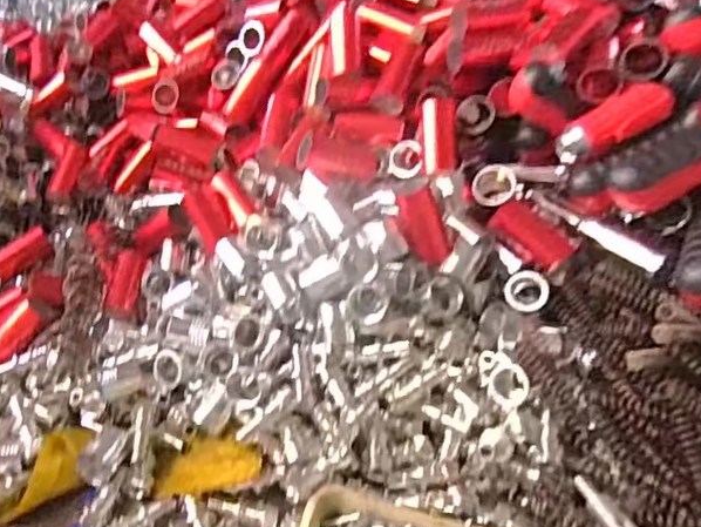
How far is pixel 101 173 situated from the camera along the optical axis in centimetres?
64.9

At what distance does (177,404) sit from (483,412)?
0.781 ft

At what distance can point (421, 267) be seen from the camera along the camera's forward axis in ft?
1.853

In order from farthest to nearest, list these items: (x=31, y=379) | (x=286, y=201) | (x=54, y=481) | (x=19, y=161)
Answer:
(x=19, y=161), (x=286, y=201), (x=31, y=379), (x=54, y=481)

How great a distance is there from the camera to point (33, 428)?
474 mm

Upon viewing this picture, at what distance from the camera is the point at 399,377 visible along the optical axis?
0.538 metres

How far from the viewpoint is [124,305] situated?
21.23 inches

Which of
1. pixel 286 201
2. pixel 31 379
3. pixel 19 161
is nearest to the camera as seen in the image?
pixel 31 379

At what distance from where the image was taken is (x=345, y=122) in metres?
0.631

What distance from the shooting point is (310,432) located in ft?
1.667

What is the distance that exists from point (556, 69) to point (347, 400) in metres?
0.309

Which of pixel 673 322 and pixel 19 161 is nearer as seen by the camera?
pixel 673 322

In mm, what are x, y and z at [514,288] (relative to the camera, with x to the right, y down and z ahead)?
(122, 19, 565)

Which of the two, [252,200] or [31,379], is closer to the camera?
[31,379]

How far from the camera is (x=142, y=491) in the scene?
0.471 metres

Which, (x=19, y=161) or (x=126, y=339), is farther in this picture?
(x=19, y=161)

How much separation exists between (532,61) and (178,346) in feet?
1.199

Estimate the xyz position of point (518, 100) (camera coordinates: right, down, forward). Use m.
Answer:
(0.131, -0.135, 0.582)

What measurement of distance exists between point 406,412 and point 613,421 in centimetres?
14.0

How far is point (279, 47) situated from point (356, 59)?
0.303 feet

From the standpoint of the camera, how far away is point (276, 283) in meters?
0.538

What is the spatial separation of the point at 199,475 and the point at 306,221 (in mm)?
225

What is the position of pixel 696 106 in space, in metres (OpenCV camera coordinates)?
(0.254, -0.121, 0.567)
